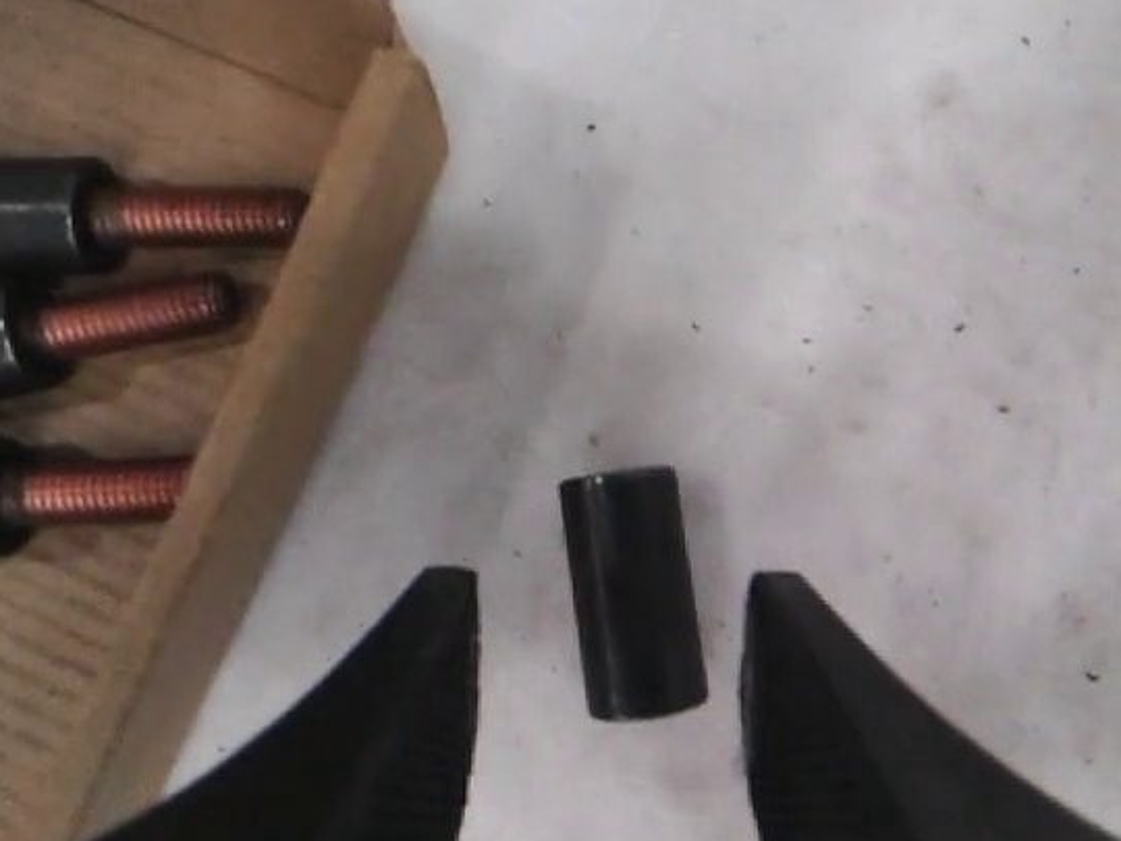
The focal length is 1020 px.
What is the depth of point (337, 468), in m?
0.16
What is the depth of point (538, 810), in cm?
15.6
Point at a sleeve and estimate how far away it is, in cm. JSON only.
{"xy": [632, 590], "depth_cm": 14.5}
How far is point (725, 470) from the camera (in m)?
0.16
